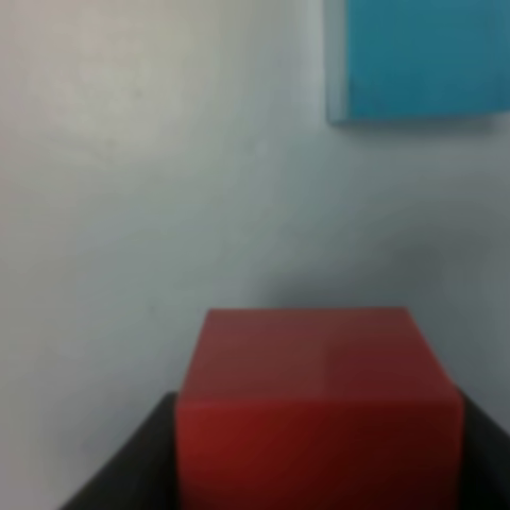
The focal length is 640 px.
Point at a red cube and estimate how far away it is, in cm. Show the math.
Location: (309, 409)
Edges: (176, 409), (461, 409)
Size in pixels = 461 - 176 = 285 px
Physical size ≈ 4.5 cm
Depth = focal length · physical size / size in pixels = 640 · 4.5 / 285 = 10.1 cm
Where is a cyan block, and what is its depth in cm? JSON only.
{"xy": [404, 58], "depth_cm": 13.9}
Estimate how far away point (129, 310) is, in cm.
18.2
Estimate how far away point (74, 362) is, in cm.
18.3
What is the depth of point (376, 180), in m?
0.18
